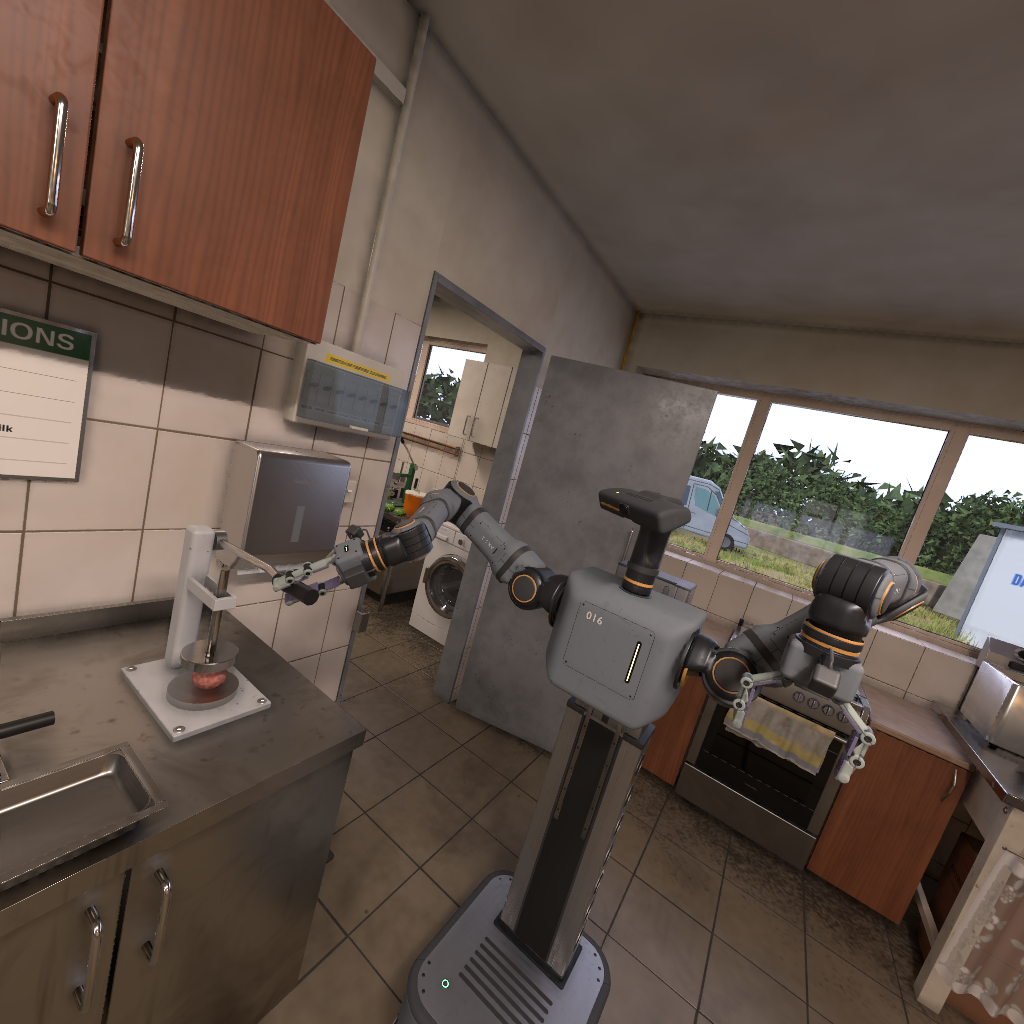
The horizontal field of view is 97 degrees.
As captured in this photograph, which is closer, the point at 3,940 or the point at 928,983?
the point at 3,940

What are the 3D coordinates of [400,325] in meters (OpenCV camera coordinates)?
(-0.378, -0.633, 1.520)

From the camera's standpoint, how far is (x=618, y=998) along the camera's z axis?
136.3cm

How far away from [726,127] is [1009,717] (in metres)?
2.44

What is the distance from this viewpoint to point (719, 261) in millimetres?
2119

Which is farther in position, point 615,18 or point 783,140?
point 783,140

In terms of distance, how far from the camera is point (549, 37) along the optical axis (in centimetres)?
121.4

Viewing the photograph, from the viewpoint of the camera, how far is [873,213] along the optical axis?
1535 millimetres

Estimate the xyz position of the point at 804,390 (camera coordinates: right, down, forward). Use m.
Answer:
(1.675, -0.696, 2.566)

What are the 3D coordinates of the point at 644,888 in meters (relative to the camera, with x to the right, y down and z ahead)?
(0.518, 1.472, 1.753)

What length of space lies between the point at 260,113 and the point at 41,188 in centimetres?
36.6

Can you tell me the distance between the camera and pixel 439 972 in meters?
1.09

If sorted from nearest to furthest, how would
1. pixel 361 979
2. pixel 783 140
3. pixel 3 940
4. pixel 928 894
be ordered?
pixel 3 940 < pixel 361 979 < pixel 783 140 < pixel 928 894

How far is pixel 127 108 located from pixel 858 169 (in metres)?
1.83

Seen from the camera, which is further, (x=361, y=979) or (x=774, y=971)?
(x=774, y=971)

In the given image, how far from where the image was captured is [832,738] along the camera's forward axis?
6.272 feet

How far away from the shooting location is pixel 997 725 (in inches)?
71.68

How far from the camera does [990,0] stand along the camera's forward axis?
2.883ft

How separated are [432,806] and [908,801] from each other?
6.469ft

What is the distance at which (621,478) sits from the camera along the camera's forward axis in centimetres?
217.5

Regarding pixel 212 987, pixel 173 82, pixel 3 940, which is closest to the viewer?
pixel 3 940

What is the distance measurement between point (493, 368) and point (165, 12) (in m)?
2.71

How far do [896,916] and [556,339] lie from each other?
2.97 metres
